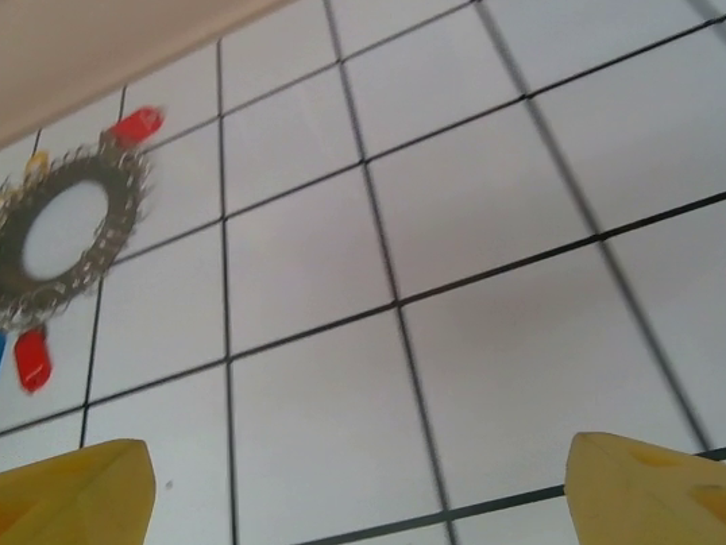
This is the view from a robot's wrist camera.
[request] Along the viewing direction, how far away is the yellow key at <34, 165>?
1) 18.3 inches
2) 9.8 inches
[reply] 1)
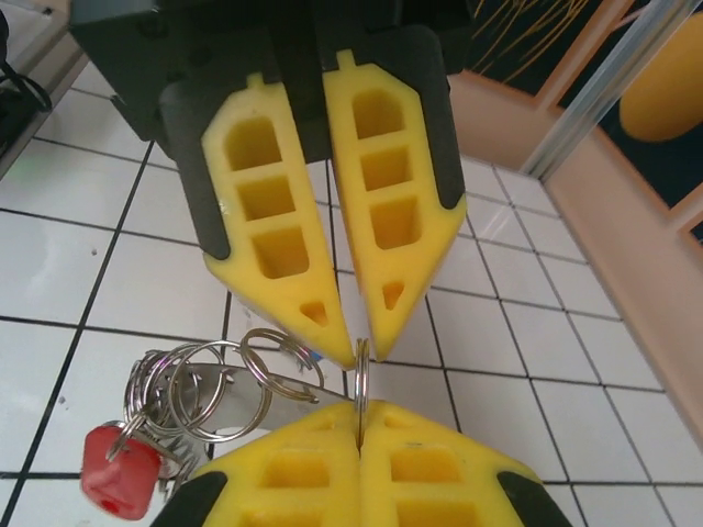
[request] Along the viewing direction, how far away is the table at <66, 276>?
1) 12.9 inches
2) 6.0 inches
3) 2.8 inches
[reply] 1)
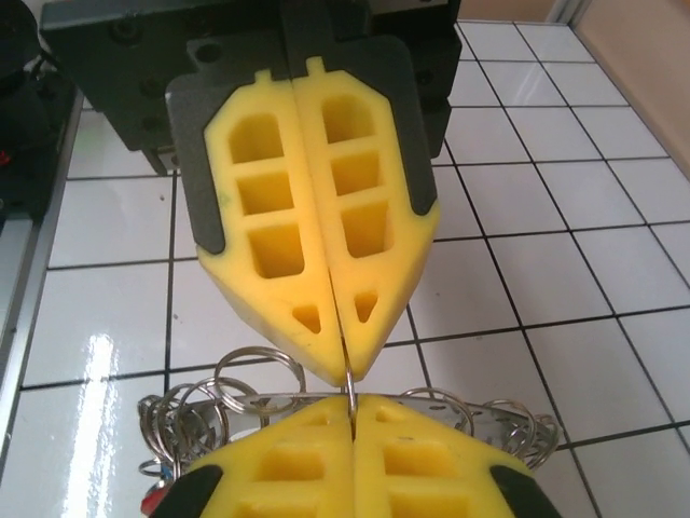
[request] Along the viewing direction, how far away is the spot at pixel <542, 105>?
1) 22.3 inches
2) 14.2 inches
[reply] 1)
